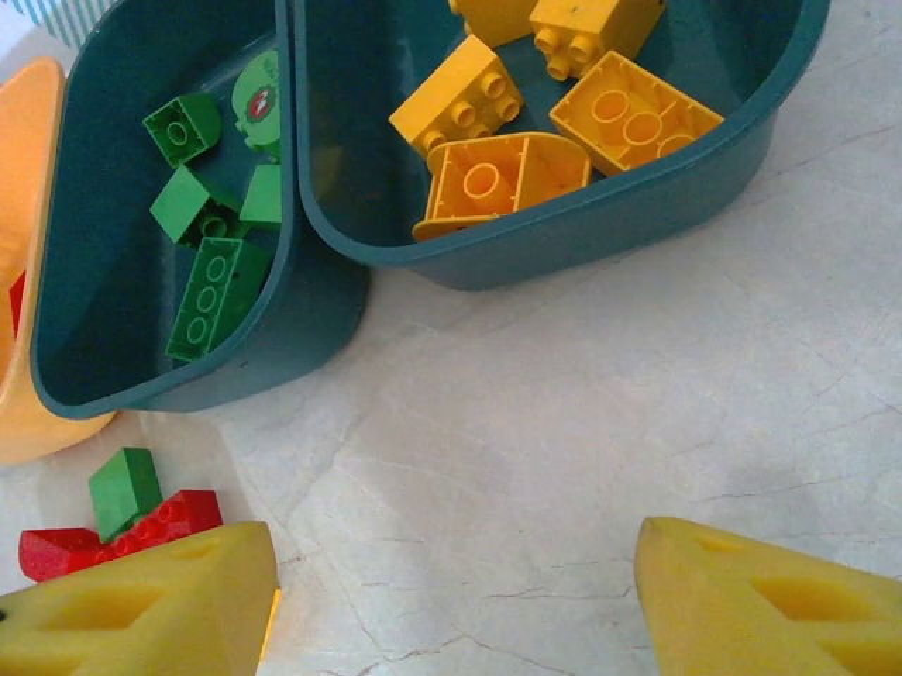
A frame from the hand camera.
**Relative to the green brick at (123, 486), is the teal container at (737, 55) up or down in the image?**
up

**Does the distance from the fingertips to the yellow brick at (471, 95), in a straight line, come to at most 0.4 metres? Write 1 for yes and 0 for no.**
1

**When the teal container at (737, 55) is the comparison point, does the green brick at (123, 486) sit farther from the camera or closer to it?**
farther

